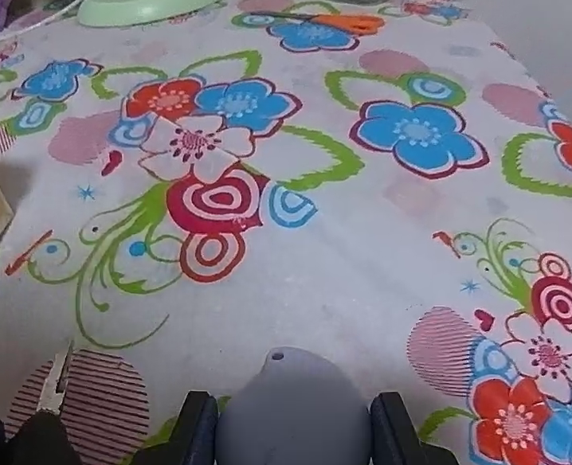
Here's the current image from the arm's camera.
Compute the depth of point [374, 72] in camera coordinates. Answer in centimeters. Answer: 34.2 centimeters.
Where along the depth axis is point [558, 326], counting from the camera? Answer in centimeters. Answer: 17.9 centimeters.
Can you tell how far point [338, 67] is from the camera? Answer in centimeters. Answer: 34.9 centimeters.
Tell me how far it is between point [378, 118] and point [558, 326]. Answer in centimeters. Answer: 16.7 centimeters.
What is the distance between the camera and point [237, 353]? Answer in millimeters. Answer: 174 millimeters.
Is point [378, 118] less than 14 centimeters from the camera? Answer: No.
